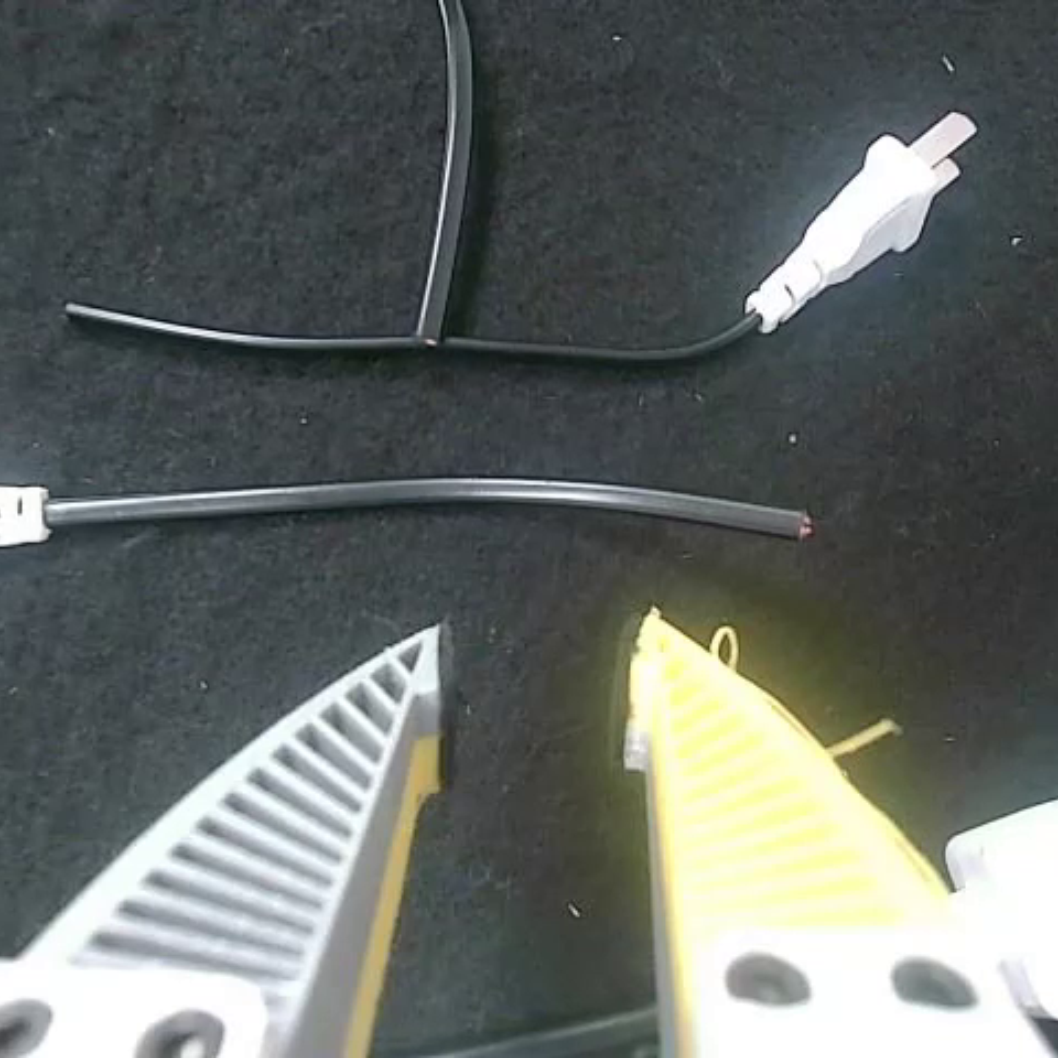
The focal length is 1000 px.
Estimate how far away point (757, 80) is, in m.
0.22
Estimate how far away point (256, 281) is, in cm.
19.1
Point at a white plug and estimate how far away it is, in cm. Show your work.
Pixel: (873, 219)
Endpoints: (799, 309), (957, 114)
Span in the image = sqrt((957 - 799)^2 + (309 - 114)^2) = 251 px
Physical span ≈ 5.1 cm
Distance from the camera = focal length * physical span / span in the image = 1000 * 5.1 / 251 = 20.3 cm
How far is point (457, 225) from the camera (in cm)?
19.9
